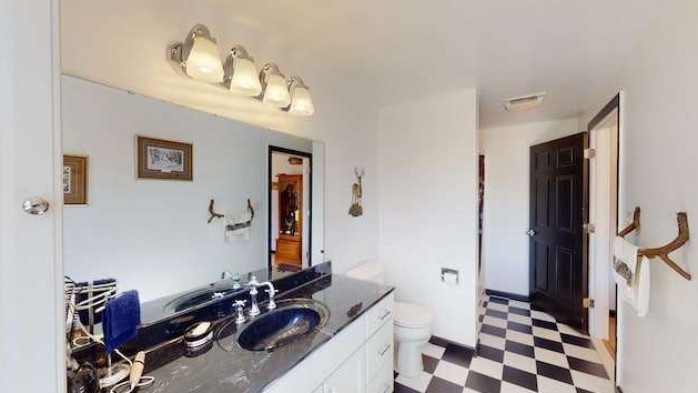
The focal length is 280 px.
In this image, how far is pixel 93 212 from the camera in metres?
0.93

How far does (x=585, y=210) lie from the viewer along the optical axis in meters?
2.49

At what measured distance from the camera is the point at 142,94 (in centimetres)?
105

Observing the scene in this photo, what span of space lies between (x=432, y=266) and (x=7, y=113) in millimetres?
2514

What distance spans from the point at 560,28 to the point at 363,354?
76.5 inches

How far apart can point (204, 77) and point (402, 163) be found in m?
1.83

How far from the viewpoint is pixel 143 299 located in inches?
41.4

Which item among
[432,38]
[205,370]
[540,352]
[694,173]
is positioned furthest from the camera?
[540,352]

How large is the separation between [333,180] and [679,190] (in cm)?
177

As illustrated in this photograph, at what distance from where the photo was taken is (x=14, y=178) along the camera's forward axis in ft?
1.44

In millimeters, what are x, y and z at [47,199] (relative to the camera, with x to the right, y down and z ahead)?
(-514, 5, 468)

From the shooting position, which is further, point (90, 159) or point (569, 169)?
point (569, 169)

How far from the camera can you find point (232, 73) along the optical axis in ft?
4.18

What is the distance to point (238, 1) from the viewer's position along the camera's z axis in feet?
4.09

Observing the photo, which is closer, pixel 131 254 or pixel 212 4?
pixel 131 254

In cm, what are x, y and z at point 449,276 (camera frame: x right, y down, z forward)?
(86, 68, 233)

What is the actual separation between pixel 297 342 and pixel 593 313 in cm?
286

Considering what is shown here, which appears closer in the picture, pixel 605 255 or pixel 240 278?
pixel 240 278

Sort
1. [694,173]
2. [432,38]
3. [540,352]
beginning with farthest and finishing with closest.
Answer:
[540,352] → [432,38] → [694,173]

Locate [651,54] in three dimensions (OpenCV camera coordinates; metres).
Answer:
(1.54, -0.72, 1.40)

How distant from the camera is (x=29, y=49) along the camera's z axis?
0.45 m

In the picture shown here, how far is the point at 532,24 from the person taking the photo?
1.39 m

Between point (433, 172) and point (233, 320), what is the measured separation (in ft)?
6.25
